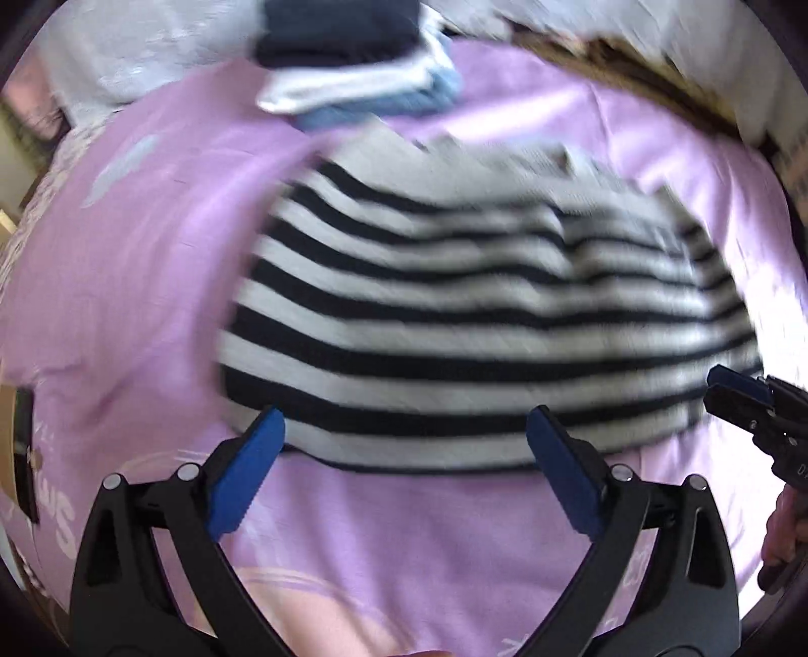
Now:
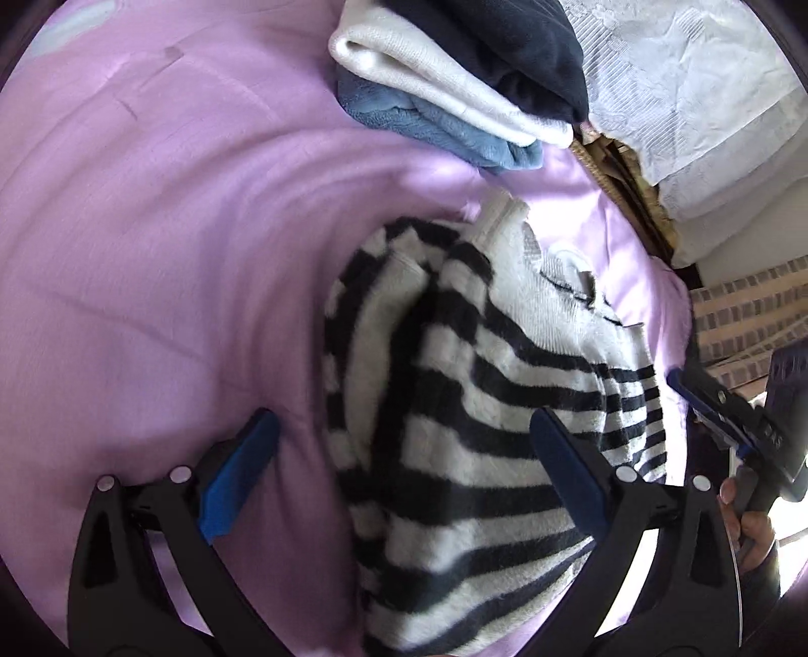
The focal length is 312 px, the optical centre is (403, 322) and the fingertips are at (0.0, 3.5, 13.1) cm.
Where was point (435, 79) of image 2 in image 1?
[323, 88]
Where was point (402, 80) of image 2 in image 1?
[310, 100]
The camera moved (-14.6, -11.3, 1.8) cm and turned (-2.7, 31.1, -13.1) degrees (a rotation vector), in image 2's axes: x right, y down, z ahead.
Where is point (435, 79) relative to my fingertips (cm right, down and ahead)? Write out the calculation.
In image 1: (323, 88)
Lens distortion: too large to triangulate
Depth ~ 14.1 cm
Right of the camera ~ 1.9 cm
Down from the camera ~ -14.3 cm
Offset = (right, down, depth) - fingertips = (1.9, -14.3, 14.1) - (0.0, 3.5, 13.1) = (1.9, -17.8, 1.0) cm
Between the fingers? no
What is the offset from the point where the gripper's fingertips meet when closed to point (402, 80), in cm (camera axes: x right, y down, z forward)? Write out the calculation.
In image 1: (310, 100)
Lens distortion: too large to triangulate
Depth ~ 14.2 cm
Right of the camera ~ -0.1 cm
Down from the camera ~ -14.2 cm
Offset = (right, down, depth) - fingertips = (-0.1, -14.2, 14.2) - (0.0, 3.5, 13.1) = (-0.1, -17.7, 1.1) cm
Between the fingers? no
